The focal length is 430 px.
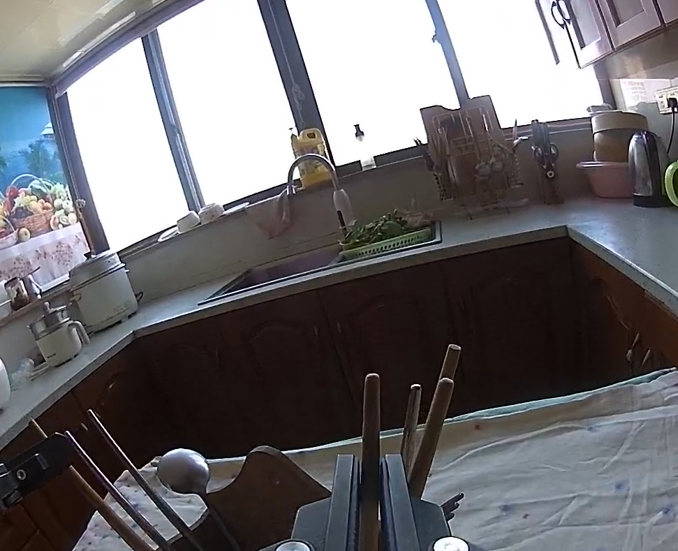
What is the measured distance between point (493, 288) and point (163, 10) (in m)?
2.045

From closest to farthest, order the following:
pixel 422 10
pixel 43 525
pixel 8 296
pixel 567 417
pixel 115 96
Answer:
1. pixel 567 417
2. pixel 43 525
3. pixel 8 296
4. pixel 422 10
5. pixel 115 96

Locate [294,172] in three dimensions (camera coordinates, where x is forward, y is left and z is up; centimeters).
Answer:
(176.2, 18.7, 43.2)

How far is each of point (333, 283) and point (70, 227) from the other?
1.676 meters

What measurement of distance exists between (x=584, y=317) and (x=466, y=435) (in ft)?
2.512

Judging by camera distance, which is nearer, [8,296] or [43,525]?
[43,525]

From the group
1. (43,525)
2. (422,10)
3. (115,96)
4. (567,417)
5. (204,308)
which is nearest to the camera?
(567,417)

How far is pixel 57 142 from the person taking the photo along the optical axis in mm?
1986

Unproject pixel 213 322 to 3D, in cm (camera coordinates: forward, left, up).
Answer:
(131.7, 39.8, -13.8)

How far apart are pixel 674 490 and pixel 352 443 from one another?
0.342m

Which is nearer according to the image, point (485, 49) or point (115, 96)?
point (485, 49)

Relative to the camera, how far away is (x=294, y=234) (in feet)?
5.776

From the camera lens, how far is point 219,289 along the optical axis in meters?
1.537

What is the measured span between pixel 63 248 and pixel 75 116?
796mm

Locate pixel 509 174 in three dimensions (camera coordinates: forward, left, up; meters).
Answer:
(1.371, -0.571, 0.363)

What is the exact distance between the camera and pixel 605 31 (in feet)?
2.906

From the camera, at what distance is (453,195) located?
1447 mm

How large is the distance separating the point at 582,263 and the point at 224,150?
1.639 m

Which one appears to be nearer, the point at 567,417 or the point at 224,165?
the point at 567,417

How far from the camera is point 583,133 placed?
4.455 ft

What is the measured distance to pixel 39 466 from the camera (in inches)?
6.08

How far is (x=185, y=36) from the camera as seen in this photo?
1850 mm

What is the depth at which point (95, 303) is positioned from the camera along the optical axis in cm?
161.4
